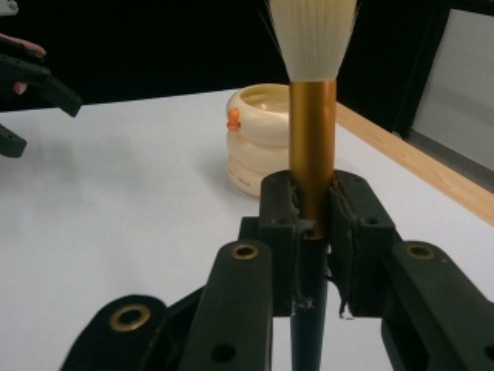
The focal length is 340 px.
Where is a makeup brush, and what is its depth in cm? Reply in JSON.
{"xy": [312, 146], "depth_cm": 9.2}
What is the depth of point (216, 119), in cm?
51.5
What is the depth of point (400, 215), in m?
0.363
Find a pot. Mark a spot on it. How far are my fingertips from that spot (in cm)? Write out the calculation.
Where the fingertips would meet: at (306, 204), depth: about 11.2 cm
Pot: at (263, 135), depth: about 31.8 cm
Ahead = object depth - fingertip depth = 31.8 - 11.2 = 20.6 cm
Right of the fingertips: about -2.5 cm
Down from the fingertips: about -5.3 cm
Total distance = sqrt(ahead^2 + right^2 + down^2) = sqrt(20.6^2 + (-2.5)^2 + (-5.3)^2) = 21.4 cm
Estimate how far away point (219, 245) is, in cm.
30.7
